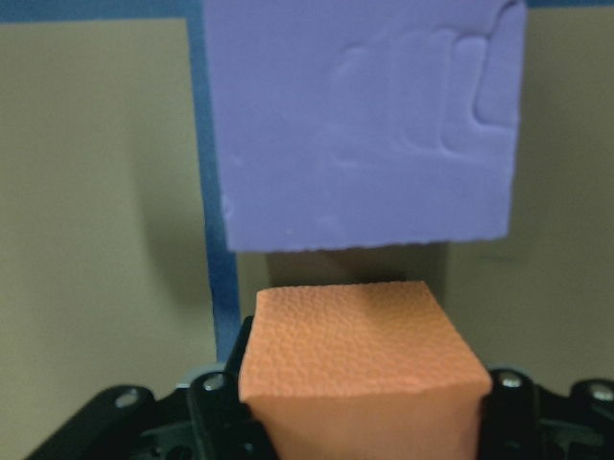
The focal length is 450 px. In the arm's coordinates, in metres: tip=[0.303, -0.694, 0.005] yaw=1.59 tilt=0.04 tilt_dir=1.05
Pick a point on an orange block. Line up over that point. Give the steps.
Orange block: at (359, 371)
Spot straight below the gripper: (347, 337)
Offset right in the picture ≈ -0.001 m
Offset up in the picture ≈ 0.017 m (measured in the arm's xy plane; from this camera angle, the point appears below the landing spot)
Picture right, in the arm's axes = (cos(yaw), sin(yaw)) = (cos(1.59), sin(1.59)) = (-0.019, 1.000)
Picture up, in the arm's axes = (-sin(yaw), cos(yaw)) = (-1.000, -0.019)
Move = offset right · picture right + offset up · picture up = -0.001 · (-0.019, 1.000) + 0.017 · (-1.000, -0.019) = (-0.017, -0.001) m
New position = tip + move = (0.303, -0.694) + (-0.017, -0.001) = (0.286, -0.695) m
Distance to move = √((-0.017)² + (-0.001)²) = 0.017 m
Lined up to begin with (within 0.02 m)? 0.017 < 0.02, so yes
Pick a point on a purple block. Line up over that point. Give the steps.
Purple block: at (366, 114)
Spot straight below the gripper: (347, 337)
Offset right in the picture ≈ -0.001 m
Offset up in the picture ≈ 0.075 m
Picture right, in the arm's axes = (cos(yaw), sin(yaw)) = (cos(1.59), sin(1.59)) = (-0.019, 1.000)
Picture up, in the arm's axes = (-sin(yaw), cos(yaw)) = (-1.000, -0.019)
Move = offset right · picture right + offset up · picture up = -0.001 · (-0.019, 1.000) + 0.075 · (-1.000, -0.019) = (-0.075, -0.002) m
New position = tip + move = (0.303, -0.694) + (-0.075, -0.002) = (0.228, -0.696) m
Distance to move = √((-0.075)² + (-0.002)²) = 0.075 m
Lined up to begin with (within 0.02 m)? 0.075 ≥ 0.02, so no
